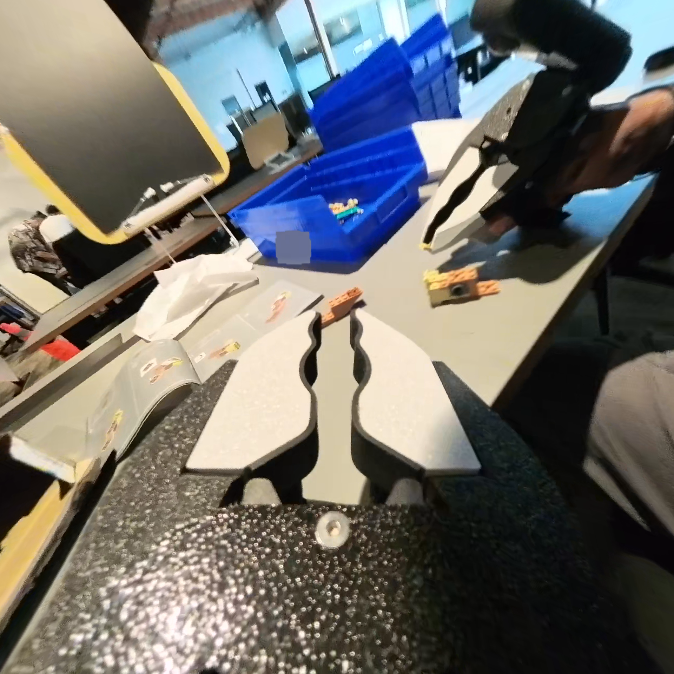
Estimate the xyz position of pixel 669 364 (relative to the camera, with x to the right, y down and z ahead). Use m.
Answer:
(0.316, 0.026, 0.269)

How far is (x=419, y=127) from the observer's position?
53.8cm

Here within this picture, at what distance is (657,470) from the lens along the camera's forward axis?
0.805ft

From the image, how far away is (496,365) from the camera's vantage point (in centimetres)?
20.6

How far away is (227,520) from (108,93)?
0.828 meters

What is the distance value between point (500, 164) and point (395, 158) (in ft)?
0.905

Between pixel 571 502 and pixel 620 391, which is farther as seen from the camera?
pixel 571 502

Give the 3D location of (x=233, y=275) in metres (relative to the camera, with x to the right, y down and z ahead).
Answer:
(-0.182, -0.109, 0.496)

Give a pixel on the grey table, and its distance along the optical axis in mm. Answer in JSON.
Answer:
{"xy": [456, 346], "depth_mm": 231}

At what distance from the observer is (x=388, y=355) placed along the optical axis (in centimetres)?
9.7

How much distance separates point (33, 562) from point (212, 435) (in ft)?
0.986

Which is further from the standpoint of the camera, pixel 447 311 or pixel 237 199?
pixel 237 199

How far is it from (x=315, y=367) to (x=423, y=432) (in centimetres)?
4.8

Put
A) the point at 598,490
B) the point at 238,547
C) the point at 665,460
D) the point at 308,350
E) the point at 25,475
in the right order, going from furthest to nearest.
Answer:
the point at 598,490 > the point at 25,475 > the point at 665,460 > the point at 308,350 > the point at 238,547

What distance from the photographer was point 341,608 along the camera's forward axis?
4.1 centimetres

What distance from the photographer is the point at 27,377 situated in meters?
3.634

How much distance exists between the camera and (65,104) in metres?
0.529

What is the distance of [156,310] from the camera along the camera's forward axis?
1.788 ft
